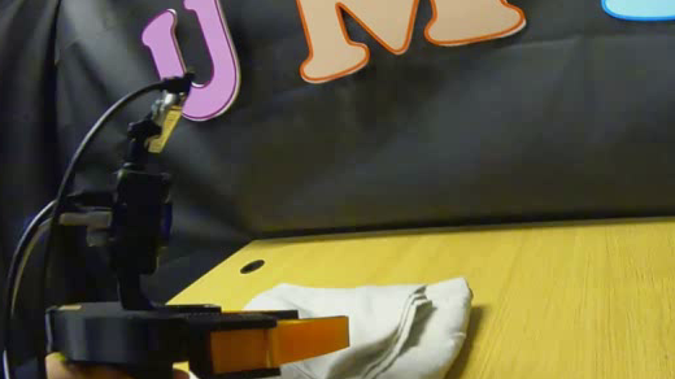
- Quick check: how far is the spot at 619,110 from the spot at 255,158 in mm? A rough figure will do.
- Around 654 millimeters.
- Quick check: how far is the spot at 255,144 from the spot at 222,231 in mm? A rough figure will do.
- Around 323 millimeters.
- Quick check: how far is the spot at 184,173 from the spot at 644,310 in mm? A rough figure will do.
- Around 924 millimeters.
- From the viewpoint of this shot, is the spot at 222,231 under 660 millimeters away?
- No.
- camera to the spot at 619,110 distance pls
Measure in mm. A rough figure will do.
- Around 475 millimeters.
